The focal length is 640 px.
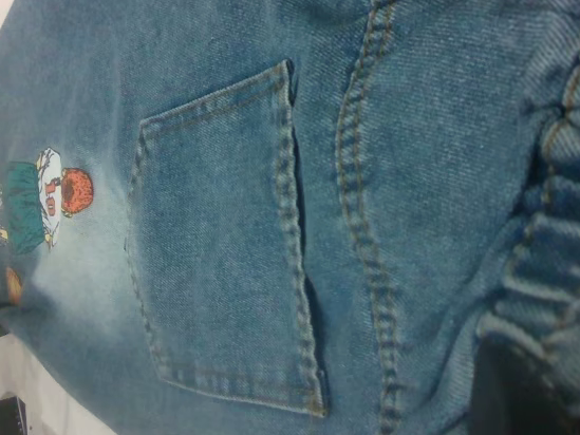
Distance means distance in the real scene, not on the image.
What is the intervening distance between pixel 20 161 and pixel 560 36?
1.131 ft

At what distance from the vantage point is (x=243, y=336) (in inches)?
9.03

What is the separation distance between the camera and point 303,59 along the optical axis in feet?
0.63

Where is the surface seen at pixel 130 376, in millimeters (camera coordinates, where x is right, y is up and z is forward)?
(-77, -77, 311)

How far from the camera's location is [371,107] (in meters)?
0.17

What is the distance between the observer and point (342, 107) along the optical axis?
17.5 cm

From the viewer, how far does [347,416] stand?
0.20 meters

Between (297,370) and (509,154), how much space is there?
0.10m

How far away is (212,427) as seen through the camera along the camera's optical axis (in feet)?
0.83

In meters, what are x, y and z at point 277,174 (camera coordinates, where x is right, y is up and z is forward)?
(-0.004, 0.014, 0.205)

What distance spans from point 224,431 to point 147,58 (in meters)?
0.15

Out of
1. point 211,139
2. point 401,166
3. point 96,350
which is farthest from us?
point 96,350

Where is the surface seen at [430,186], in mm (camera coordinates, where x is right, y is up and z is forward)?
(34, 8, 157)

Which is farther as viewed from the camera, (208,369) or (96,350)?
(96,350)

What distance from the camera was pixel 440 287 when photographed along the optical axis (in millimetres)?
162

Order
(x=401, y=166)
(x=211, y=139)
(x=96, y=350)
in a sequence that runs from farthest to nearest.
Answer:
1. (x=96, y=350)
2. (x=211, y=139)
3. (x=401, y=166)

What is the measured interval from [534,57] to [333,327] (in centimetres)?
9.8

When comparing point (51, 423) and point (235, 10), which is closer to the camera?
point (235, 10)

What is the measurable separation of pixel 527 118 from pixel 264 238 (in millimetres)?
101

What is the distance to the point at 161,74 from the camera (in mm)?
261

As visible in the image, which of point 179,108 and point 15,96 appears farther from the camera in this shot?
point 15,96

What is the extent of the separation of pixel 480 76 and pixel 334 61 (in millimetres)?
49

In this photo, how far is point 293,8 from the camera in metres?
0.20
